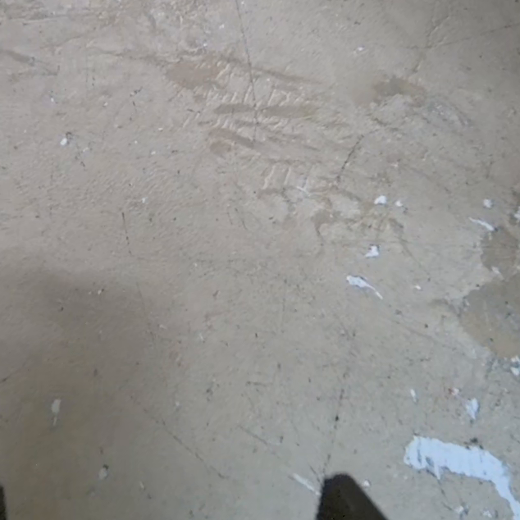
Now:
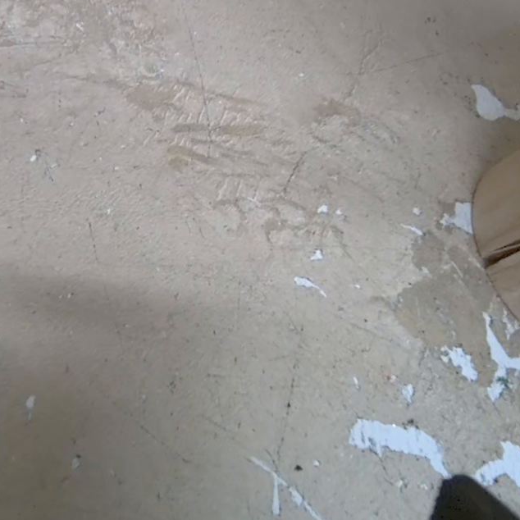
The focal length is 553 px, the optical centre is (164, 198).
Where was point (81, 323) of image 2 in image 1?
[112, 322]
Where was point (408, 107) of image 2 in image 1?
[480, 84]
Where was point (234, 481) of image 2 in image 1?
[274, 500]
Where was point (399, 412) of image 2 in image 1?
[461, 429]
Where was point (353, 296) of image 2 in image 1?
[412, 298]
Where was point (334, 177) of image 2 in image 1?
[394, 164]
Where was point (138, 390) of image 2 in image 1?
[171, 396]
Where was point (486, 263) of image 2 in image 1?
out of view
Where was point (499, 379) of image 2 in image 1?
out of view
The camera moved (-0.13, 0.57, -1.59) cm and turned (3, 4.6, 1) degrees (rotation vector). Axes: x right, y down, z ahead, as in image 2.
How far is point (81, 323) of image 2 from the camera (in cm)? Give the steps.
Same point in image 1: (112, 322)
Lens distortion: small, but non-square pixels can throw off triangulation
Estimated depth: about 17.4 cm
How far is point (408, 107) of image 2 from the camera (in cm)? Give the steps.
Same point in image 1: (480, 84)
Lens distortion: small, but non-square pixels can throw off triangulation
Estimated depth: about 26.2 cm
